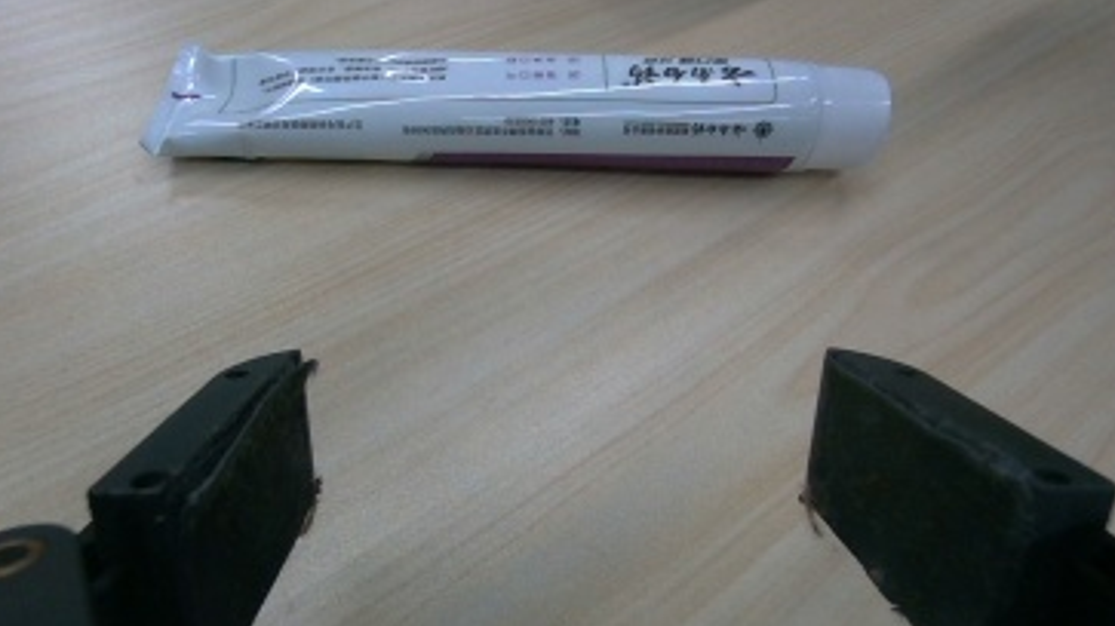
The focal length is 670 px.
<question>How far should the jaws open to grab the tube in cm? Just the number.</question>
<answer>3.1</answer>
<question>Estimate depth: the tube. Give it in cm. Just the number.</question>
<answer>17.4</answer>
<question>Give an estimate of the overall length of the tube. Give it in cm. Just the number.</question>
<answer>20.0</answer>
